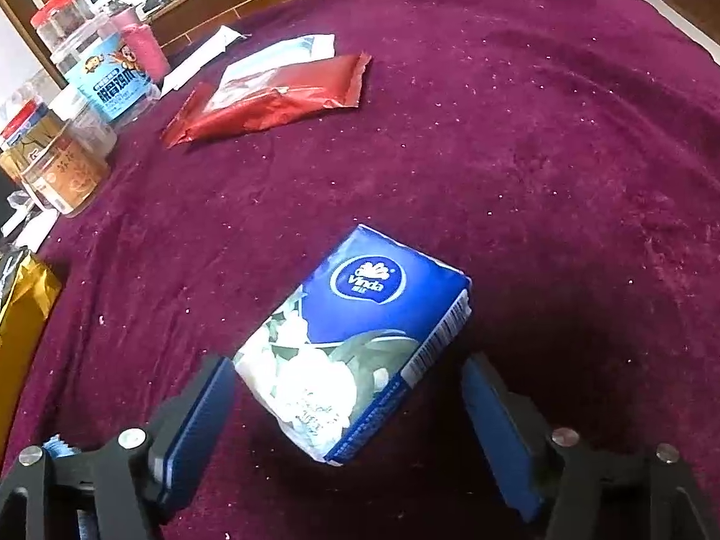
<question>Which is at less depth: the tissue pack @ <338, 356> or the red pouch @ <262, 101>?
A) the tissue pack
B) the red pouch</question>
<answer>A</answer>
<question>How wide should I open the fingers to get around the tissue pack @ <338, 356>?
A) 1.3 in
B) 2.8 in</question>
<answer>B</answer>
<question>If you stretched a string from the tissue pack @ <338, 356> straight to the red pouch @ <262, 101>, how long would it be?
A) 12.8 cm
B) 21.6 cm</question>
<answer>B</answer>
